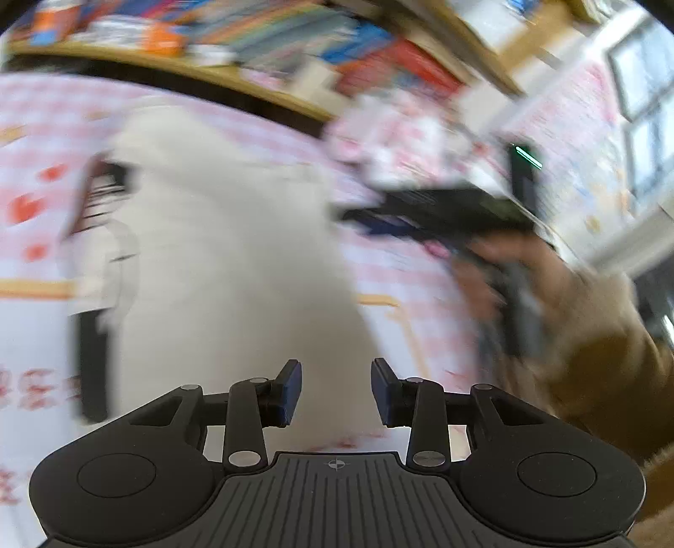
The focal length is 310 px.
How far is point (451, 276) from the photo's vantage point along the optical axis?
1.701 feet

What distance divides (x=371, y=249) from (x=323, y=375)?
203mm

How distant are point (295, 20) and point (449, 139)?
0.425 m

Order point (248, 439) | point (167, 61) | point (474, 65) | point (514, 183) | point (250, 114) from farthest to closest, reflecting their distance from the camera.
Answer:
point (474, 65)
point (250, 114)
point (167, 61)
point (514, 183)
point (248, 439)

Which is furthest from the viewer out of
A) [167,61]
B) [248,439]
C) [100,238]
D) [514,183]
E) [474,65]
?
[474,65]

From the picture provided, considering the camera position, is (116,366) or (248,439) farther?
(116,366)

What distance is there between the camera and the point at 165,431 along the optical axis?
0.204 feet

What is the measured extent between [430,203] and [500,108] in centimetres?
52.1

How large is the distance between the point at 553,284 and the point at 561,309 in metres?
0.024

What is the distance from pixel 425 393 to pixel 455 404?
1.1cm

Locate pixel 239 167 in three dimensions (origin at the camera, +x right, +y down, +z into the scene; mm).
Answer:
(-113, -139, 326)

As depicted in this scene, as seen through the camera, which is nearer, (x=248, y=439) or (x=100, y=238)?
(x=248, y=439)

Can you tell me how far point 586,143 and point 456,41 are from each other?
1.138 metres

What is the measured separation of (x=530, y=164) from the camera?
0.720ft

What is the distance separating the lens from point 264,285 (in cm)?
27.2

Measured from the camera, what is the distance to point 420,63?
48.2 centimetres

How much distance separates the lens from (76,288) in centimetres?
16.7

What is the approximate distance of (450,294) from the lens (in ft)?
1.582

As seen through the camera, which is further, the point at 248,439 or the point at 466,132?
the point at 466,132

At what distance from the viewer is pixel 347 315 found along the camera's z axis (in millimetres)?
314

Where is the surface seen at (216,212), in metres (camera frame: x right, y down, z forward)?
(-0.118, -0.076, 0.284)

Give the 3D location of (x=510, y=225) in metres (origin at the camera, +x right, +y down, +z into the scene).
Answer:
(0.138, -0.052, 0.221)

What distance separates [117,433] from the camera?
0.057 meters
